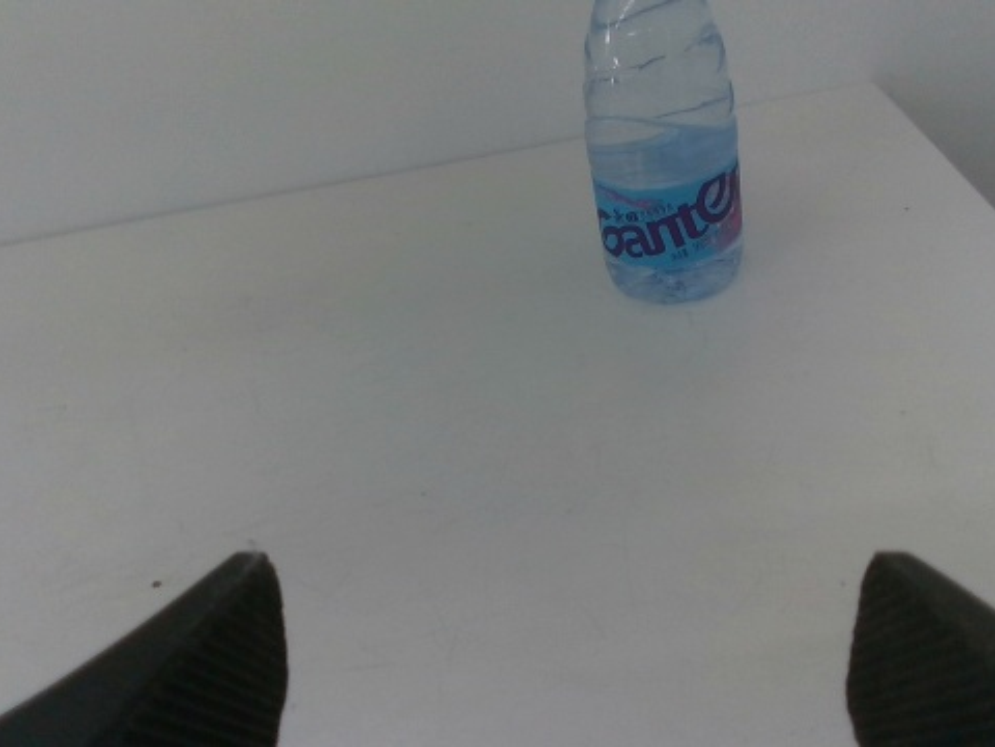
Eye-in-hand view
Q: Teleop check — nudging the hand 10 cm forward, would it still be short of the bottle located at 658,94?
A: yes
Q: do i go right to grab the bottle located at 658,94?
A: yes
